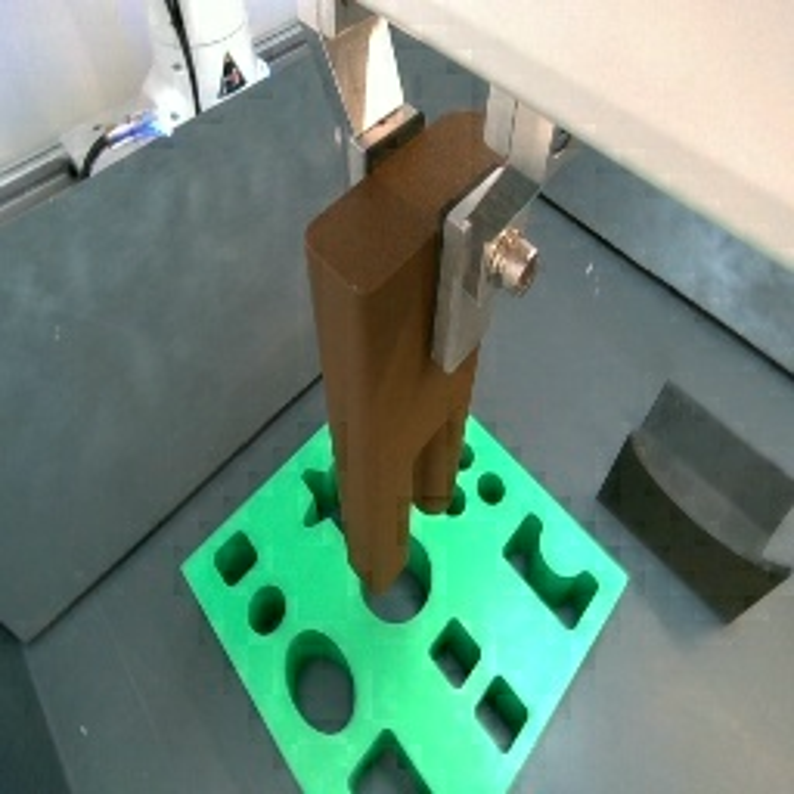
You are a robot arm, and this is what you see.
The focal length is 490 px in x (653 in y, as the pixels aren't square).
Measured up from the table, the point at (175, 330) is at 8.1 cm.
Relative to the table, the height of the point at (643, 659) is 0.0 cm.
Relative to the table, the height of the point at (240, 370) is 4.1 cm.
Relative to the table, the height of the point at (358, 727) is 5.0 cm.
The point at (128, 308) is 10.3 cm above the table.
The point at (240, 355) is 4.8 cm above the table.
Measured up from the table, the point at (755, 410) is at 0.0 cm.
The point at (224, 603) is 4.9 cm above the table.
